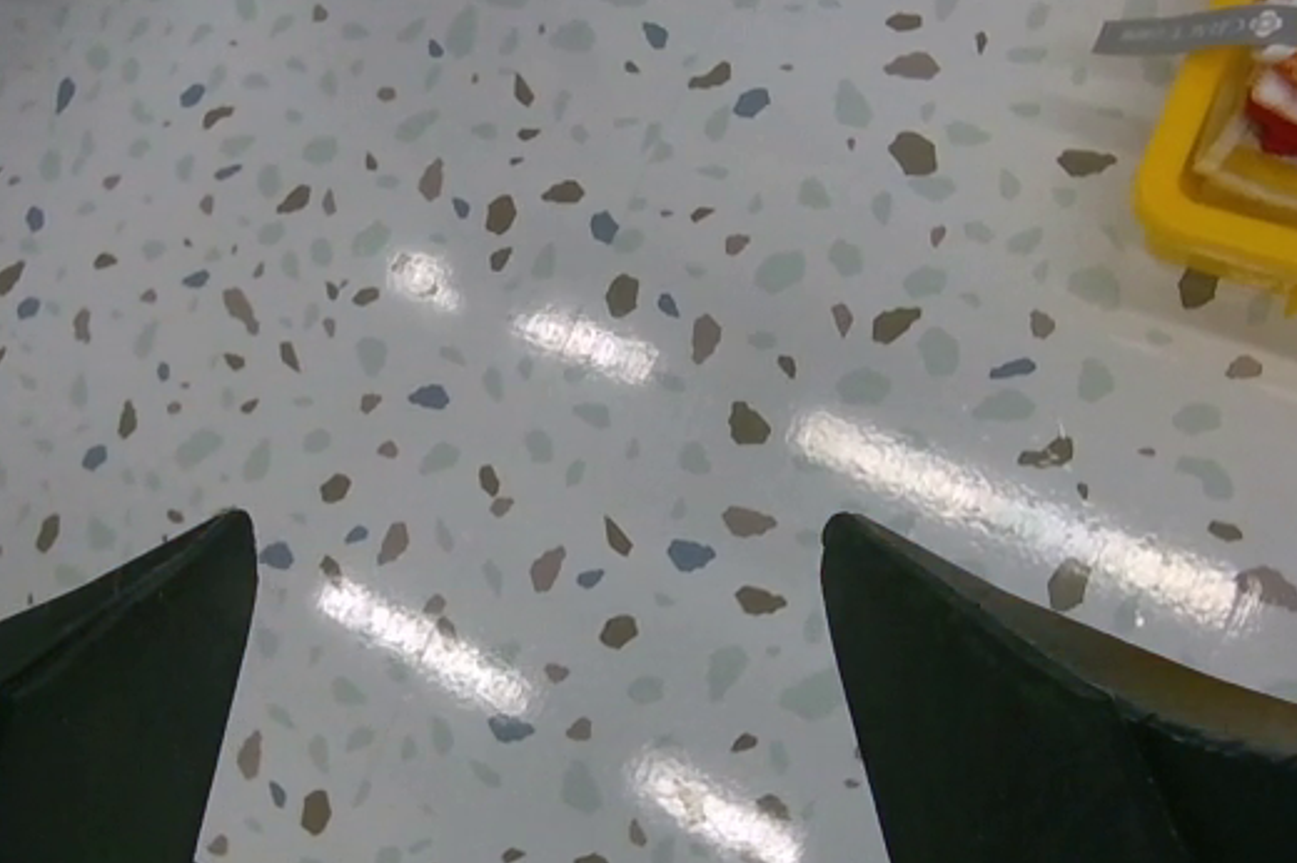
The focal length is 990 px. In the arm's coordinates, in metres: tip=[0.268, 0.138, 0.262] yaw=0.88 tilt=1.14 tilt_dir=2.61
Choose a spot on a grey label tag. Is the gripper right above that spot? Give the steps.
Grey label tag: at (1260, 23)
Spot straight below the gripper: (753, 607)
Offset right in the image: about 0.167 m
Offset up in the image: about 0.163 m
Image right, in the arm's axes = (cos(yaw), sin(yaw)) = (cos(0.88), sin(0.88)) = (0.637, 0.771)
Image up, in the arm's axes = (-sin(yaw), cos(yaw)) = (-0.771, 0.637)
Move = offset right * image right + offset up * image up = 0.167 * (0.637, 0.771) + 0.163 * (-0.771, 0.637) = (-0.019, 0.233) m
New position = tip + move = (0.268, 0.138) + (-0.019, 0.233) = (0.249, 0.371) m
Length of the move = sqrt((-0.019)^2 + 0.233^2) = 0.234 m
Lined up (within 0.02 m)? 0.234 >= 0.02, so no
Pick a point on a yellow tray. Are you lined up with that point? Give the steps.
Yellow tray: at (1265, 253)
Spot straight below the gripper: (753, 607)
Offset right in the image: about 0.166 m
Offset up in the image: about 0.099 m
Image right, in the arm's axes = (cos(yaw), sin(yaw)) = (cos(0.88), sin(0.88)) = (0.637, 0.771)
Image up, in the arm's axes = (-sin(yaw), cos(yaw)) = (-0.771, 0.637)
Move = offset right * image right + offset up * image up = 0.166 * (0.637, 0.771) + 0.099 * (-0.771, 0.637) = (0.029, 0.191) m
New position = tip + move = (0.268, 0.138) + (0.029, 0.191) = (0.297, 0.329) m
Length of the move = sqrt(0.029^2 + 0.191^2) = 0.193 m
Lined up (within 0.02 m)? 0.193 >= 0.02, so no
